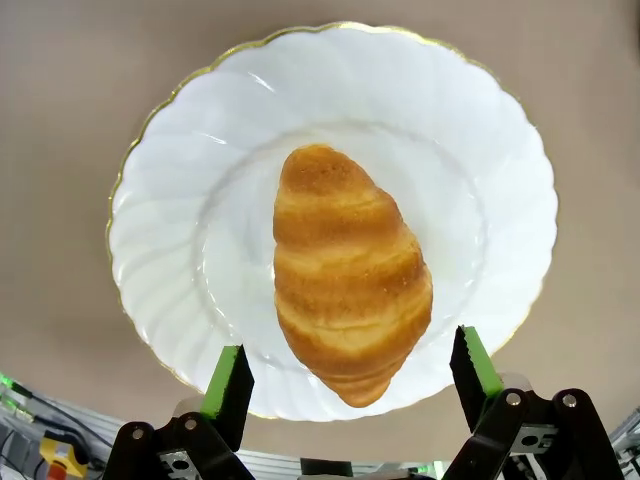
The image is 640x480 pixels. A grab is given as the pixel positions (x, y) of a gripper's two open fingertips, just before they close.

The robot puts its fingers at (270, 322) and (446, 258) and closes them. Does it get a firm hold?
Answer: Yes

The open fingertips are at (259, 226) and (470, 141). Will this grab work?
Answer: No

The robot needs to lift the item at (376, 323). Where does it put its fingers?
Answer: [[270, 329], [449, 254]]

